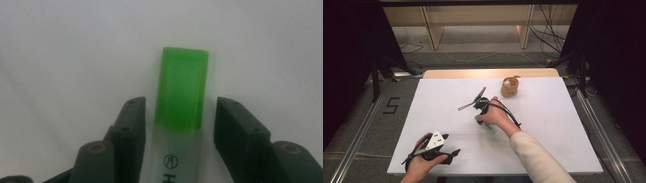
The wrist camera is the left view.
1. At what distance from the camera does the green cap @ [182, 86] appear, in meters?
Maybe 0.112 meters.
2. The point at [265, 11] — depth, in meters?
Close to 0.122 meters.
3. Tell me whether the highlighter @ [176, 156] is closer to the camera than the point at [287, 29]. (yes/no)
Yes.
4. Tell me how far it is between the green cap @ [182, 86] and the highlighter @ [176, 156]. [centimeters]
I get 3.7 centimeters.
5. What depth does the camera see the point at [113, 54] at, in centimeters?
About 12.8 centimeters from the camera.
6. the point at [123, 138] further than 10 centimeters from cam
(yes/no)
No.
